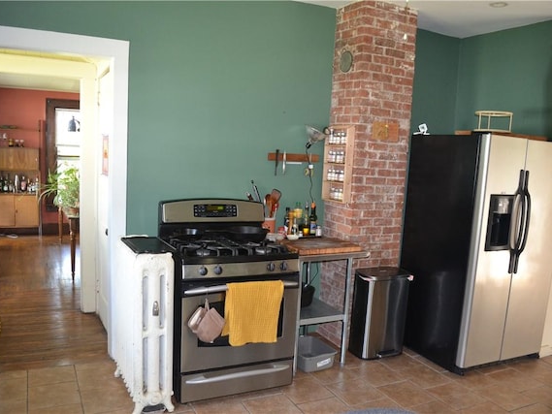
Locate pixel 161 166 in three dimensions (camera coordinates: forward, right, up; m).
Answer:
(3.48, -0.80, 0.29)

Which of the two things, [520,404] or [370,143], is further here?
[370,143]

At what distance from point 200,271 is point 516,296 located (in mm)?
2416

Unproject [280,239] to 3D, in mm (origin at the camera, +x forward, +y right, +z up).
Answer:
(3719, 36, -247)

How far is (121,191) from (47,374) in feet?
4.23

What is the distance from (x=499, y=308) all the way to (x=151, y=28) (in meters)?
3.16

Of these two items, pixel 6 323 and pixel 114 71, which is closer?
pixel 114 71

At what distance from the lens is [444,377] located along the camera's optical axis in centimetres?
355

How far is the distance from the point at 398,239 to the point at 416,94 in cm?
136

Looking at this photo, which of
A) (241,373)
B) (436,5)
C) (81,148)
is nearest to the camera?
(241,373)

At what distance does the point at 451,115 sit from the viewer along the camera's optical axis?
474 centimetres

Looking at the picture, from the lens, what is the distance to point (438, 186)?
3776 millimetres

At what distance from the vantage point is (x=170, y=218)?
329 cm

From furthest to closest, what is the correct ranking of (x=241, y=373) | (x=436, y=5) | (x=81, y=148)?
1. (x=81, y=148)
2. (x=436, y=5)
3. (x=241, y=373)

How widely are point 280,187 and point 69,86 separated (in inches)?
209

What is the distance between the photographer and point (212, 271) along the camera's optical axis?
9.41 feet

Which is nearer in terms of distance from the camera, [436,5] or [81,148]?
[436,5]

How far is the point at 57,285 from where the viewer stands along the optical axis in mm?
5308

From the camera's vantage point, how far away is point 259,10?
365cm

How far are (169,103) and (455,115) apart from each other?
2.78 metres

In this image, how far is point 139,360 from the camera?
109 inches

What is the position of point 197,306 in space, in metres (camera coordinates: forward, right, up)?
(2.85, -0.45, -0.57)

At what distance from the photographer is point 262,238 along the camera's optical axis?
11.5ft
